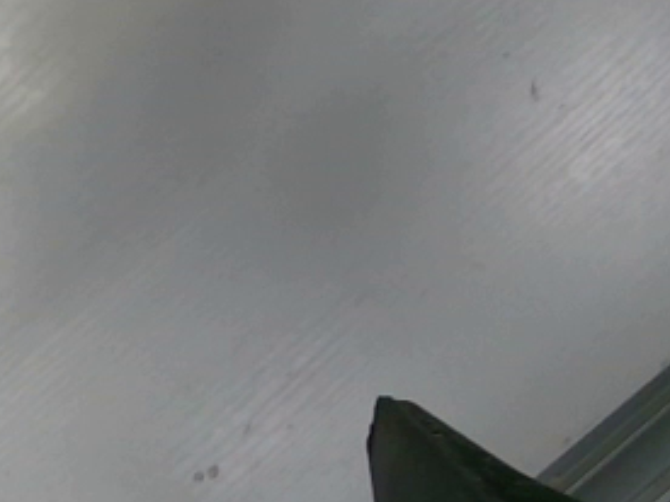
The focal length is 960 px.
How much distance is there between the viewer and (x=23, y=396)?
0.29 m

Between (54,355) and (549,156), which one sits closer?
(54,355)

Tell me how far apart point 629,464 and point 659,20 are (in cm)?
15.3

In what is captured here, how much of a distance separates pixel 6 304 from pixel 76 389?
0.119 ft

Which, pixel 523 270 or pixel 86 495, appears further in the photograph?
pixel 523 270

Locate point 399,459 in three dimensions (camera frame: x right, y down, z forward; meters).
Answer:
(0.008, 0.028, 0.128)

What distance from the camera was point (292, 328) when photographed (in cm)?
31.5

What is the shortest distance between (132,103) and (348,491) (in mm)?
151

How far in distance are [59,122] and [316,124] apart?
0.262 feet

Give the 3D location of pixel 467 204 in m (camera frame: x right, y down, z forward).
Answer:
(0.042, -0.015, 0.323)

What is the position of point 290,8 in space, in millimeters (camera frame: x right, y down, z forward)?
(-15, -74, 296)

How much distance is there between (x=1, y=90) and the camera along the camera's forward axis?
27.8 centimetres

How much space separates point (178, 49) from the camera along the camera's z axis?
290 millimetres

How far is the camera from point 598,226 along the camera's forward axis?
0.34 metres

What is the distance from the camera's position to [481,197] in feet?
1.06

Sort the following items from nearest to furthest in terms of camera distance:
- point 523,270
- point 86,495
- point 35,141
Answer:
1. point 35,141
2. point 86,495
3. point 523,270

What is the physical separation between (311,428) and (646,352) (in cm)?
12.0

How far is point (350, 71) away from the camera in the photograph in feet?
1.00

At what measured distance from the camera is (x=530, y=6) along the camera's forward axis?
0.32 m

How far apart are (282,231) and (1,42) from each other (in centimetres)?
10.5

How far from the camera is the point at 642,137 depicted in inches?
13.15

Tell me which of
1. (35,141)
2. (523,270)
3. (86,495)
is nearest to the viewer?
(35,141)

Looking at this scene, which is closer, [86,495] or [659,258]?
[86,495]
